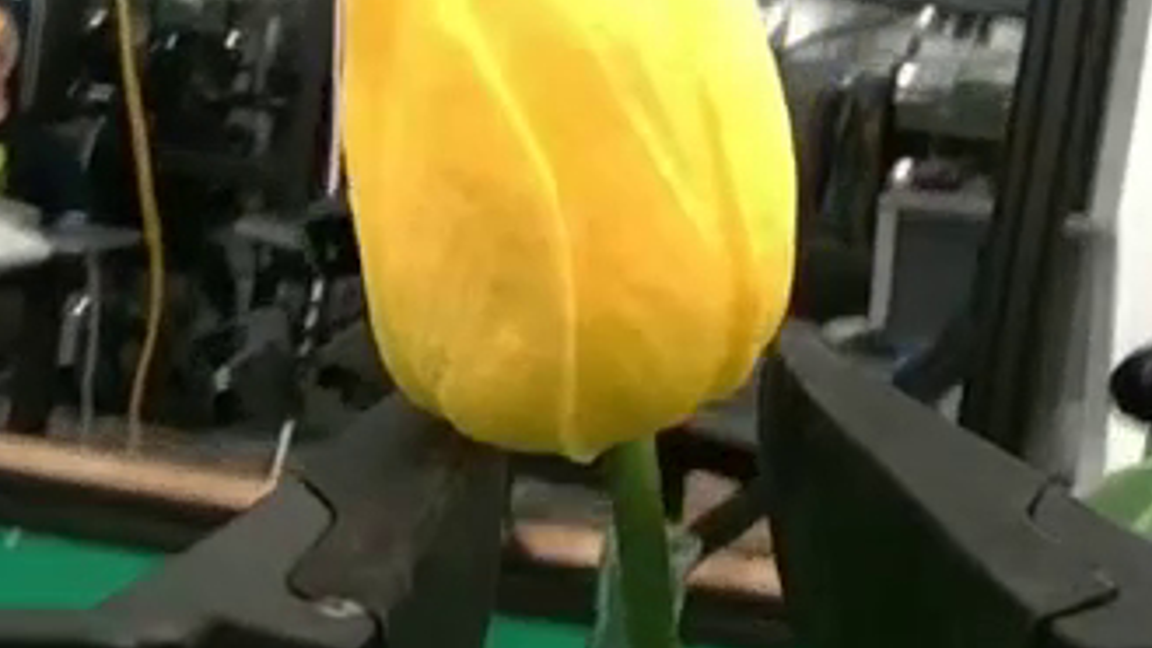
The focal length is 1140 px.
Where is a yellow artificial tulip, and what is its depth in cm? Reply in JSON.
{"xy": [565, 99], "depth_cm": 8.3}
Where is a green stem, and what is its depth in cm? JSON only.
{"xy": [635, 467], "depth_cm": 9.7}
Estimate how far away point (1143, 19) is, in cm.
284.9
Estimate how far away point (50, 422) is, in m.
2.427
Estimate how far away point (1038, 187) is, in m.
0.717
